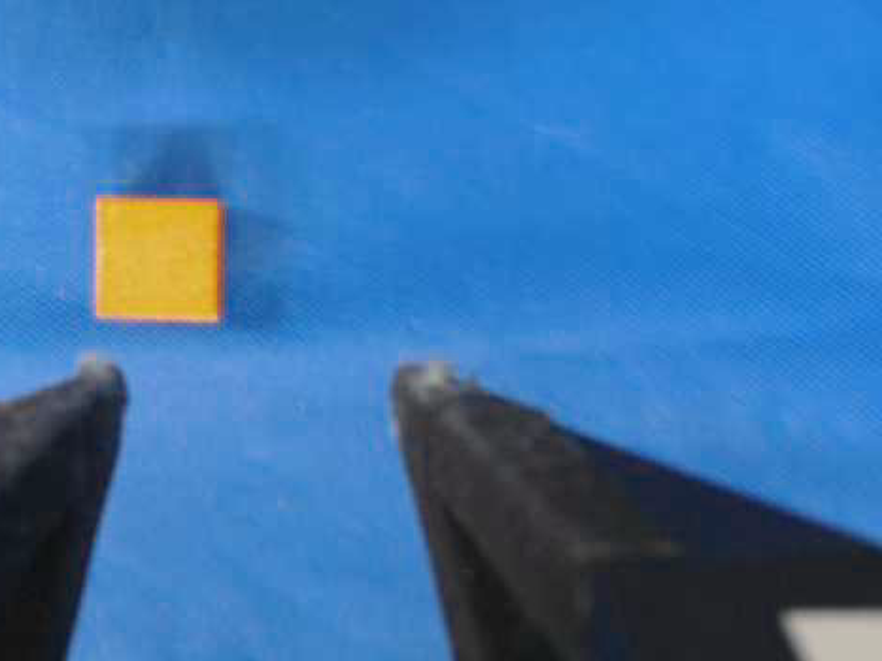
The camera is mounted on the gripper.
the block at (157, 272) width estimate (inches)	1.0
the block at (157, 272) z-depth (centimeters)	25.5
